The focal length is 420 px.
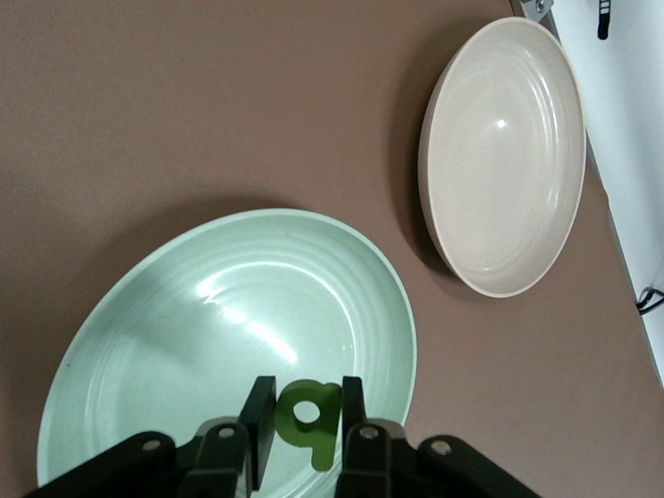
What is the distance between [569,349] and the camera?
0.452 meters

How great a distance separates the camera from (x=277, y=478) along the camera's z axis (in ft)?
0.795

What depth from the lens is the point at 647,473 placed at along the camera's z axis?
668mm

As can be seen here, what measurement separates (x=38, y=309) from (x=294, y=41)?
0.176 meters

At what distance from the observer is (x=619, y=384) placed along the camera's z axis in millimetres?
549

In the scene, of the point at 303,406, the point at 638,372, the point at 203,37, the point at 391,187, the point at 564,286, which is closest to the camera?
the point at 303,406

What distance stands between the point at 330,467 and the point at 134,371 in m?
0.101

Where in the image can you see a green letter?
(309, 415)

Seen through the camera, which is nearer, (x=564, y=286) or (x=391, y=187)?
(x=391, y=187)

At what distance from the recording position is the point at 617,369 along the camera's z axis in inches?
21.16

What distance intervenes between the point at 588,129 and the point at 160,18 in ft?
1.332

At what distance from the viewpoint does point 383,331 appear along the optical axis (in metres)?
0.264

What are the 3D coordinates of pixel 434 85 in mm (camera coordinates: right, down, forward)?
(70, -111, 284)

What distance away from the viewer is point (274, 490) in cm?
24.1

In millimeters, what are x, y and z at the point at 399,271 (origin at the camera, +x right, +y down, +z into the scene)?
(46, 15, 287)

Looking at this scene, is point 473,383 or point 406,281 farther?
point 473,383

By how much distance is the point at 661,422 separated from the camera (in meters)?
0.675

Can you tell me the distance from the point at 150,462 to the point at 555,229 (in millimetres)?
360
